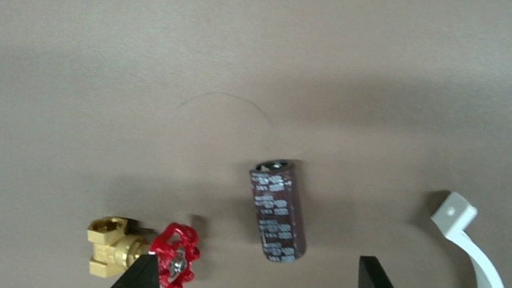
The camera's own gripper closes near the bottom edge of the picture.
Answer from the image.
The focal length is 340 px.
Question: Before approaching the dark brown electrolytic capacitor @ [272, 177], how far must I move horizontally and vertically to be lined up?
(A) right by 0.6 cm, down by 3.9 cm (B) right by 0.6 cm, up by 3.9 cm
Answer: B

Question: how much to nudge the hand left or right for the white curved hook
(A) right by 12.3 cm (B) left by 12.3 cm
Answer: A

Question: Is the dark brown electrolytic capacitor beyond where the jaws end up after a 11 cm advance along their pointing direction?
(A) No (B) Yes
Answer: A

